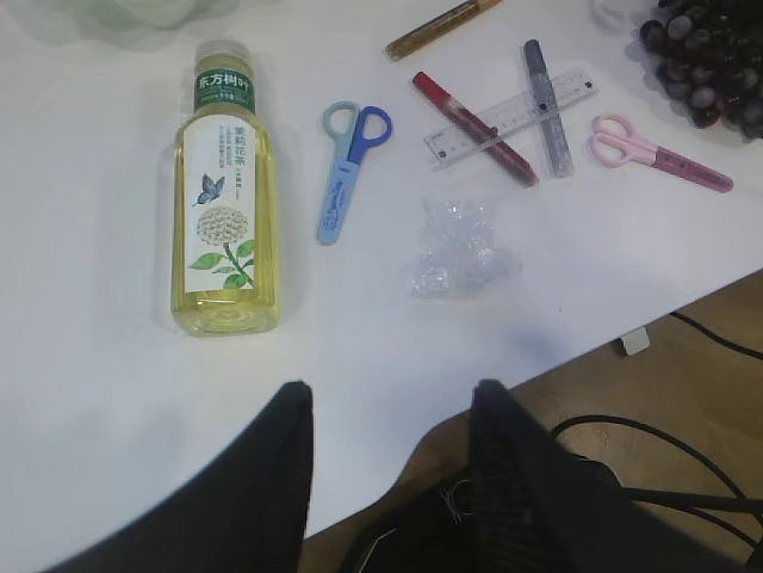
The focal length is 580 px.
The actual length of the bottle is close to 20 cm.
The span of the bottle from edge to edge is 6 cm.
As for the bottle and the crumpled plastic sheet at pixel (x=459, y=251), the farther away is the crumpled plastic sheet.
